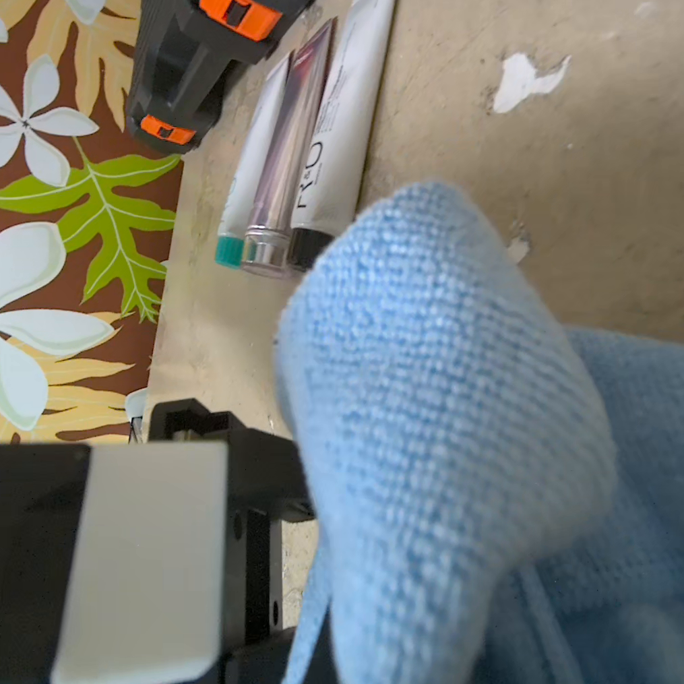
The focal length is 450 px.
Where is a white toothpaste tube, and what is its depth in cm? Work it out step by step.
Location: (232, 228)
Edges: (224, 265), (275, 67)
Size in pixels = sqrt((275 - 224)**2 + (265 - 67)**2) = 204 px
Actual size ~ 15.7 cm
Depth = focal length * actual size / size in pixels = 450 * 15.7 / 204 = 34.6 cm
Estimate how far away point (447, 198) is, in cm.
7.5
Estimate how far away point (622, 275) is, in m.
0.131
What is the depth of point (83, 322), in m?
0.635
